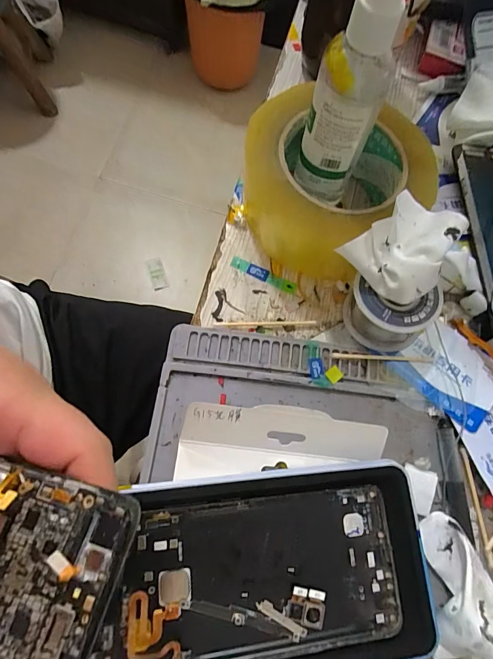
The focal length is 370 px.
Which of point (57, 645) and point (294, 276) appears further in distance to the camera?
point (294, 276)

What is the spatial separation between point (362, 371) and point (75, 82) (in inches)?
58.42

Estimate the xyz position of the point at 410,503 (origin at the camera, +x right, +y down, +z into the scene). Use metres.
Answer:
(0.093, 0.098, 0.194)

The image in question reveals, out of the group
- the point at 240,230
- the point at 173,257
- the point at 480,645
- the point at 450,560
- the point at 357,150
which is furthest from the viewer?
the point at 173,257

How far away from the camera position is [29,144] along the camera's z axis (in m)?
1.18

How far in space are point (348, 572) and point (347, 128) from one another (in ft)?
0.80

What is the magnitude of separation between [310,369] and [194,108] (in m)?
1.32

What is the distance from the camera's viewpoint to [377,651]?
0.17 m

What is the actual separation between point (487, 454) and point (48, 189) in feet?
4.18

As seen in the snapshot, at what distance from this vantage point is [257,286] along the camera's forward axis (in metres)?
0.26

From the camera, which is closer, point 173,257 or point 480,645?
point 480,645

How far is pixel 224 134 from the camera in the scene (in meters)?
1.26

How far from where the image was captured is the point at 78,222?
1.14 metres

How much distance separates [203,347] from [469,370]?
0.578ft

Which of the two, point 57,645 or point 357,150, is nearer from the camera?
point 57,645

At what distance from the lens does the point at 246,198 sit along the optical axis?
272mm

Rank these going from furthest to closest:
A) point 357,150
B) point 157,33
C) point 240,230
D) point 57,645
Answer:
point 157,33, point 240,230, point 357,150, point 57,645

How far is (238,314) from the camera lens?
24.7 cm

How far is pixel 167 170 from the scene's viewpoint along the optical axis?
1218mm

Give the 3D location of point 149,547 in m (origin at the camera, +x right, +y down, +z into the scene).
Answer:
(-0.049, 0.111, 0.182)

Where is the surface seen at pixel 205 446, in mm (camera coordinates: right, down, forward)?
(-23, 68, 208)

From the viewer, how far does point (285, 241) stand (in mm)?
261

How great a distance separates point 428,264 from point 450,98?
0.22m
